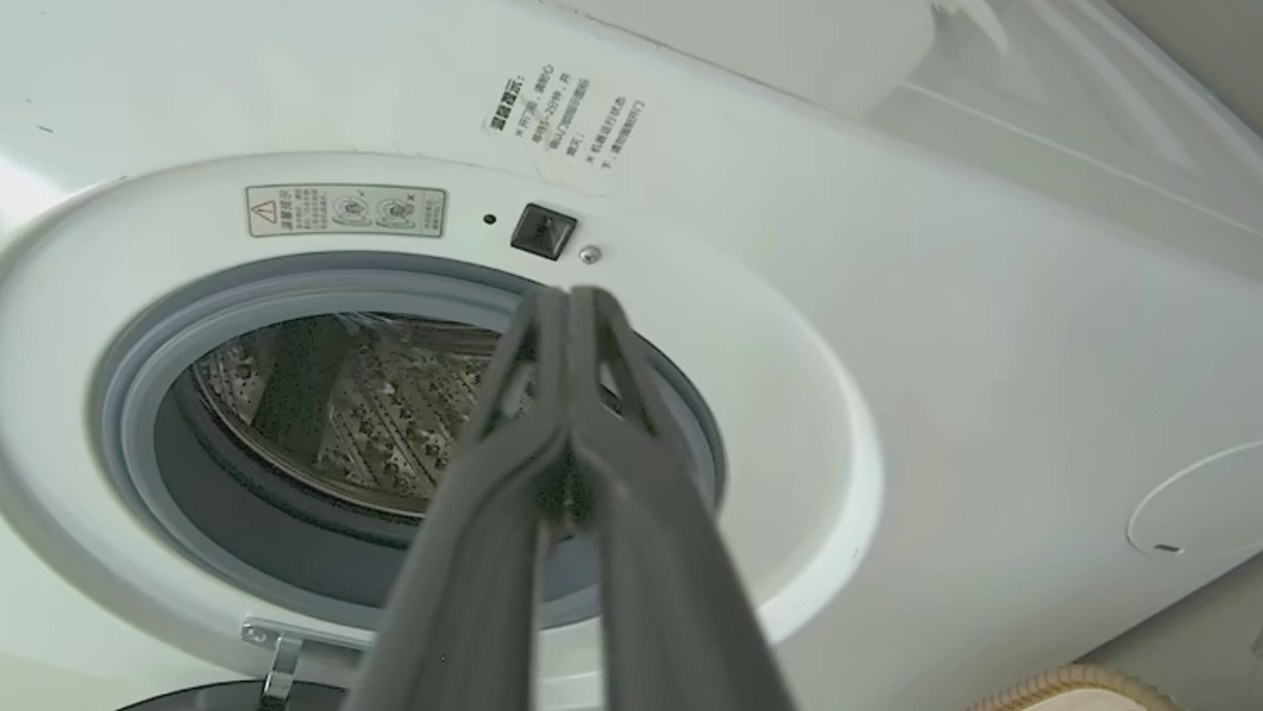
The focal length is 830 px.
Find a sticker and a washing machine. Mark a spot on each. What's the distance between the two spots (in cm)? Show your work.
Sticker: at (286, 209), depth ≈ 34.4 cm
Washing machine: at (219, 22), depth ≈ 27.1 cm
Offset across the image ≈ 5.6 cm
Depth offset = 34.4 - 27.1 = 7.3 cm
Distance = √(offset across the image² + depth offset²) = √(5.6² + 7.3²) = 9.2 cm
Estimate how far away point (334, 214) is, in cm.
34.5
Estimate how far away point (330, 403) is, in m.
0.756
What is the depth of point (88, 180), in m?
0.313
